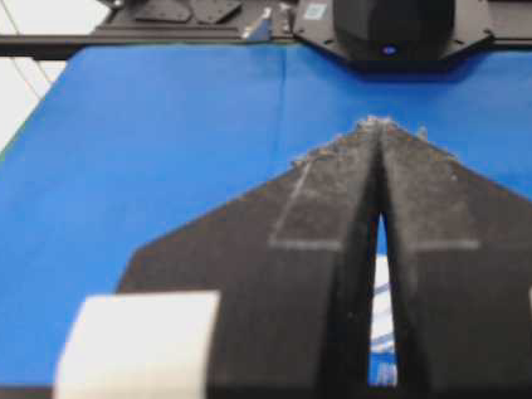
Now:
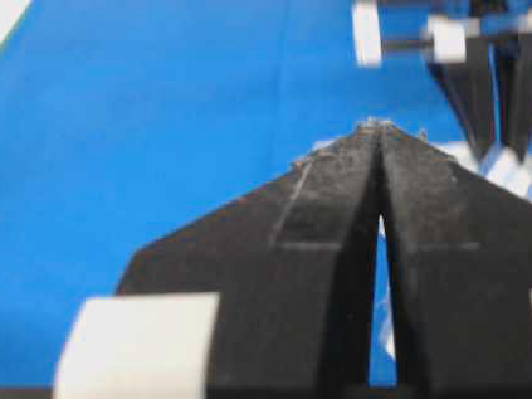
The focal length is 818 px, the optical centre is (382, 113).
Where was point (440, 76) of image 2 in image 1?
hidden
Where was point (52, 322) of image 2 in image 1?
out of view
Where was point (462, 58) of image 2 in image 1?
hidden
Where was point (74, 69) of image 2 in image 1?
[73, 176]
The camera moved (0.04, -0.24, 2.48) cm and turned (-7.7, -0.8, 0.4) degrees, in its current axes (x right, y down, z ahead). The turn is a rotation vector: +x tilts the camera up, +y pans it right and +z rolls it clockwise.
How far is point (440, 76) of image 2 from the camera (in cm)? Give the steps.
In image 1: hidden, so can't triangulate
Depth ≈ 41.8 cm
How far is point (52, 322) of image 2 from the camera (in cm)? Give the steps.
In image 1: out of view, so can't triangulate
Depth ≈ 43.7 cm
